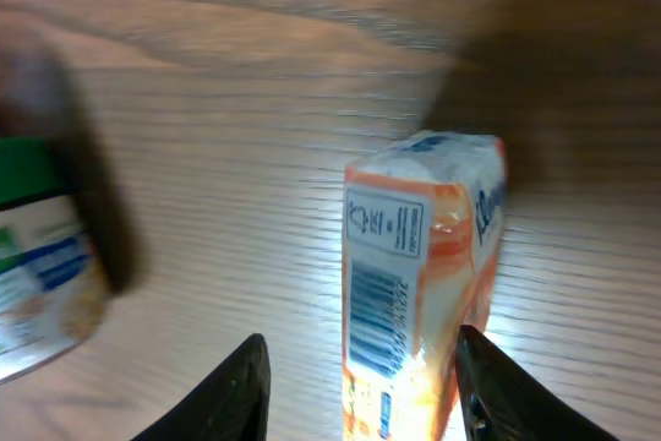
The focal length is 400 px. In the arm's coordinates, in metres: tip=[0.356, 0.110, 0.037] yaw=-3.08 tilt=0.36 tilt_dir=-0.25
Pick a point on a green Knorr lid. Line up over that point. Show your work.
Green Knorr lid: pixel (10, 172)
Where the gripper would land: (352, 364)
Offset right in the image ≈ -0.142 m
Offset up in the image ≈ 0.033 m
Image right, in the arm's axes = (cos(yaw), sin(yaw)) = (cos(-3.08), sin(-3.08)) = (-0.998, -0.062)
Image up, in the arm's axes = (-sin(yaw), cos(yaw)) = (0.062, -0.998)
Move = offset right × image right + offset up × image up = -0.142 × (-0.998, -0.062) + 0.033 × (0.062, -0.998) = (0.144, -0.024) m
Target = tip + move = (0.356, 0.110) + (0.144, -0.024) = (0.500, 0.086) m
Length of the move = √(0.144² + (-0.024)²) = 0.146 m
Lined up to begin with (within 0.02 m)? 0.146 ≥ 0.02, so no
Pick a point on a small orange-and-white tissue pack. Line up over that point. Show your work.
Small orange-and-white tissue pack: pixel (424, 189)
Where the gripper would land: (352, 364)
Offset right in the image ≈ 0.015 m
Offset up in the image ≈ 0.044 m
Image right, in the arm's axes = (cos(yaw), sin(yaw)) = (cos(-3.08), sin(-3.08)) = (-0.998, -0.062)
Image up, in the arm's axes = (-sin(yaw), cos(yaw)) = (0.062, -0.998)
Move = offset right × image right + offset up × image up = 0.015 × (-0.998, -0.062) + 0.044 × (0.062, -0.998) = (-0.012, -0.045) m
Target = tip + move = (0.356, 0.110) + (-0.012, -0.045) = (0.344, 0.065) m
Length of the move = √((-0.012)² + (-0.045)²) = 0.047 m
Lined up to begin with (within 0.02 m)? 0.047 ≥ 0.02, so no
